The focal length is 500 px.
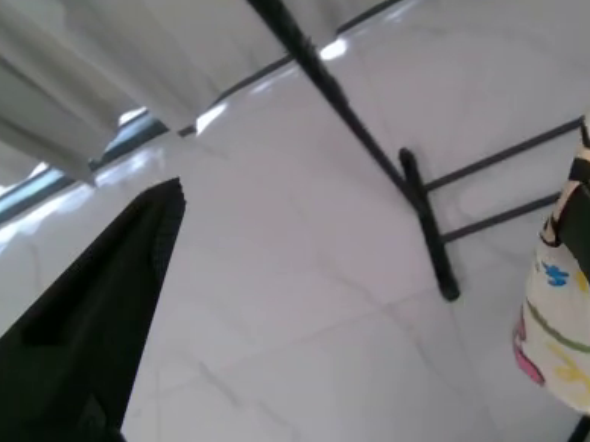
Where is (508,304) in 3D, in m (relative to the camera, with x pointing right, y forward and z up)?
(0.441, 0.988, -0.173)

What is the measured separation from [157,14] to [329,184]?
0.692 metres

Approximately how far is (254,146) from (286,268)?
442mm

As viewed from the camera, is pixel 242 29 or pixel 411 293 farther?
pixel 242 29

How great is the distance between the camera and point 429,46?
1375mm

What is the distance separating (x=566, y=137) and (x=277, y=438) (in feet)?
3.104

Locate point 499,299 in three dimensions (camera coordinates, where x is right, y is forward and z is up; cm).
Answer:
(42.7, 100.0, -16.5)

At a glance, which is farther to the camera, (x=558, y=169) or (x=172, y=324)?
(x=172, y=324)

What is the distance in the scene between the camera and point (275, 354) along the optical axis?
1.220 meters

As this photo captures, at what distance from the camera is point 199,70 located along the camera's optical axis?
1605mm

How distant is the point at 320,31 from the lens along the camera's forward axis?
1.522 meters

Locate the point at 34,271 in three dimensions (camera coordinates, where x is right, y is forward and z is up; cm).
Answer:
(-92.9, 184.2, -17.9)

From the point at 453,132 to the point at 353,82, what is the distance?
0.381m

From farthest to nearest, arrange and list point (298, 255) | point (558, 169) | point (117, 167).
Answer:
point (117, 167) > point (298, 255) > point (558, 169)

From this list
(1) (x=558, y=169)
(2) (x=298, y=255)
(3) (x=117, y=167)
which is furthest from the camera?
(3) (x=117, y=167)

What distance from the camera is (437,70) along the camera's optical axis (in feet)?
4.355

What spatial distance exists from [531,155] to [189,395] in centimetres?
103.2

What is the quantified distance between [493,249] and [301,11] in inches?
35.65

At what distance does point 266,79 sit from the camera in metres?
1.638

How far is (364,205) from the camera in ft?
4.151

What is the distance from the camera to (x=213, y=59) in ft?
5.179

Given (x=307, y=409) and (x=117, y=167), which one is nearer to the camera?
(x=307, y=409)

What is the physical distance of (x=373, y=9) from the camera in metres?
1.520
